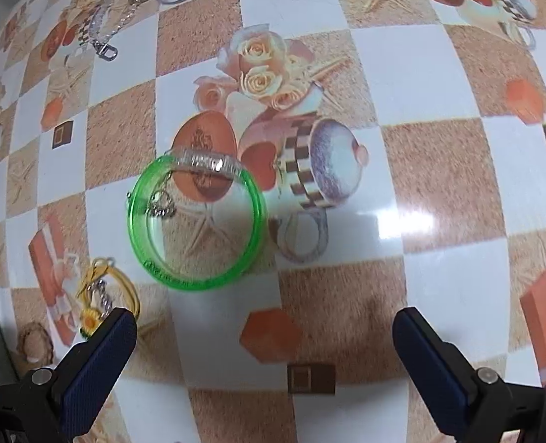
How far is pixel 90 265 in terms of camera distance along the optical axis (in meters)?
0.18

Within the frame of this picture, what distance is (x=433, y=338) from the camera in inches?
3.23

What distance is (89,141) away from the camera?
187 millimetres

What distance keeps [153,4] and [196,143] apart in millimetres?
142

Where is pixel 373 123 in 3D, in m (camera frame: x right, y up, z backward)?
(0.053, 0.051, -0.147)

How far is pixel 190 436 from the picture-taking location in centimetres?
15.8

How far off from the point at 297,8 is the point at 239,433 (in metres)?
0.27

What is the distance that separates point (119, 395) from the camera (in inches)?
6.73

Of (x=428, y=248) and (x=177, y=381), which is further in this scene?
(x=177, y=381)

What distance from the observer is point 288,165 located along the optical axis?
155mm

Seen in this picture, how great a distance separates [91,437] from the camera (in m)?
0.18

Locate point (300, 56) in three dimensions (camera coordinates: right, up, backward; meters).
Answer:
(0.016, 0.095, -0.157)

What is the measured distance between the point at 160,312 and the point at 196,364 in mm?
38

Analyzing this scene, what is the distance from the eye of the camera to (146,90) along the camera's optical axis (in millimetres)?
179

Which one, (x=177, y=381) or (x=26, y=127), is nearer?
(x=177, y=381)

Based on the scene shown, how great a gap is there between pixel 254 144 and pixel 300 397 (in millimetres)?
140

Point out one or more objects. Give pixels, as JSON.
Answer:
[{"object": "green bangle", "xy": [194, 223]}]
